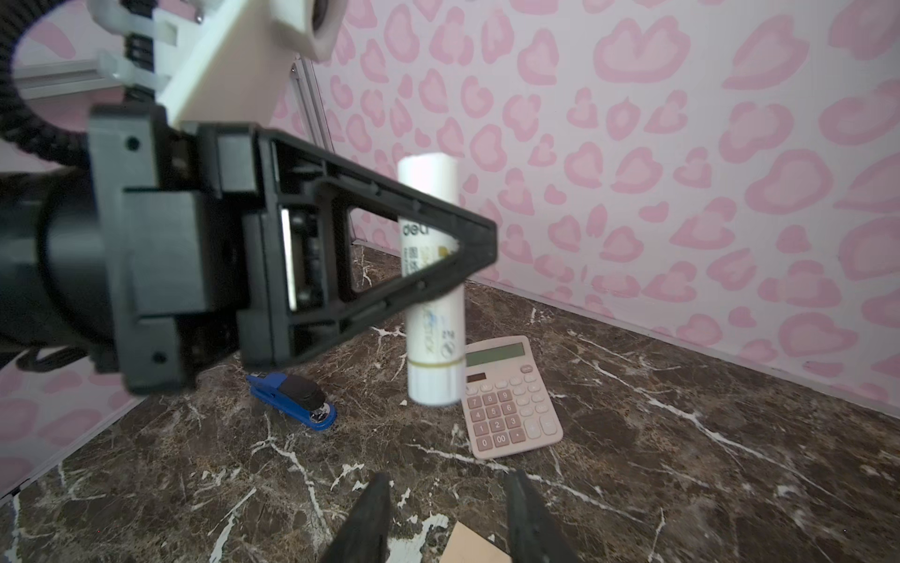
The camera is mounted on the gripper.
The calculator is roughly 11.8 centimetres across.
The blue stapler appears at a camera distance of 42.1 centimetres.
